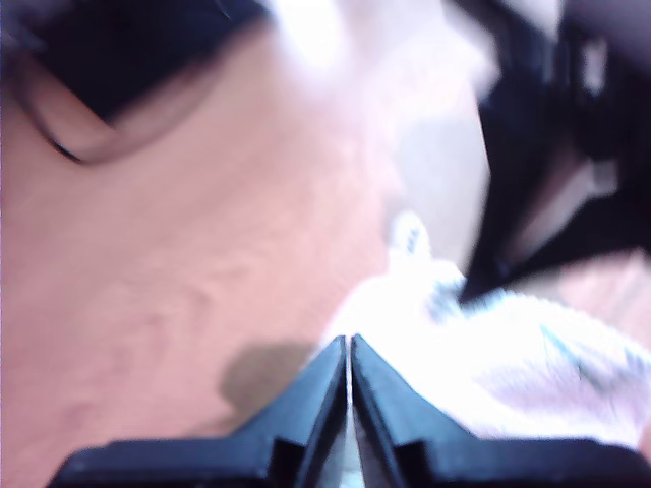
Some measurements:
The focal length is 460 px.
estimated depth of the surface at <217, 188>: 331 millimeters
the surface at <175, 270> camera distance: 299 millimeters
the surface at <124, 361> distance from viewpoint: 272 millimeters
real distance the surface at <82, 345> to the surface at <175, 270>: 69 millimeters
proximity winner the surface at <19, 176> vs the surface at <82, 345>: the surface at <82, 345>
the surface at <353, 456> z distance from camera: 227 millimeters
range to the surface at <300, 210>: 315 millimeters
